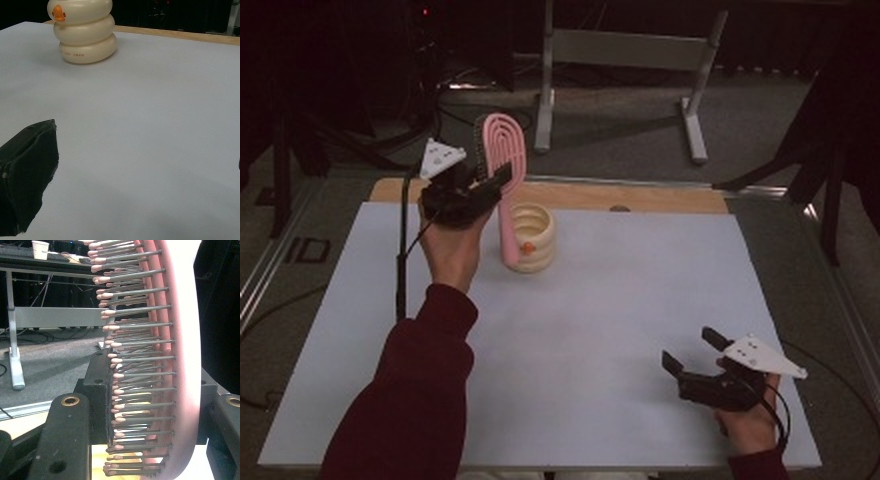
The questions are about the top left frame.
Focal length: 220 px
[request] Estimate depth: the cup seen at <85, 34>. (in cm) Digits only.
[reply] 33.2
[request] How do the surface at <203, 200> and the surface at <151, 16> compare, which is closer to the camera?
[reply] surface at <203, 200>
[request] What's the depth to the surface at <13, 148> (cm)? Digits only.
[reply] 6.8
